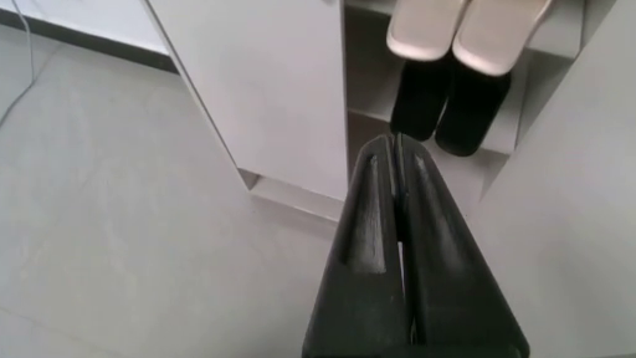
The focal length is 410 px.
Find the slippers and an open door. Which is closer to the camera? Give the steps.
Slippers: at (498, 18), depth ≈ 47.8 cm
Open door: at (626, 172), depth ≈ 36.2 cm
Depths: 36.2 < 47.8
Answer: open door
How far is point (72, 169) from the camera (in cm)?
112.2
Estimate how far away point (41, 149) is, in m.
1.15
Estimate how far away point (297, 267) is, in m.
1.01
